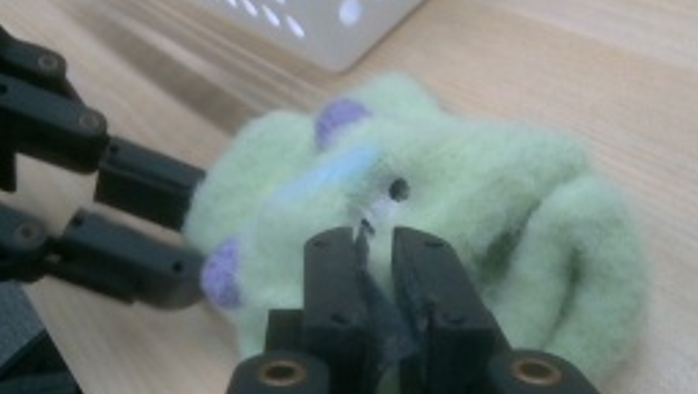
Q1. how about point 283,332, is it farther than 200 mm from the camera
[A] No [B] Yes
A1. A

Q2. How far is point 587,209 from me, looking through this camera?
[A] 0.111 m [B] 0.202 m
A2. A

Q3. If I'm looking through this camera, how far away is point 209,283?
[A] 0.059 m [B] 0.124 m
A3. B

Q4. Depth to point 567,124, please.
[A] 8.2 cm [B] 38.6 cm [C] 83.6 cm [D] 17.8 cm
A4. D

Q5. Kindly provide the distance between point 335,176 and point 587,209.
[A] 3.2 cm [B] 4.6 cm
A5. B

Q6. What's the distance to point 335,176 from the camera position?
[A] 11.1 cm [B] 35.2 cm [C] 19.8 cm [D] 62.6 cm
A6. A

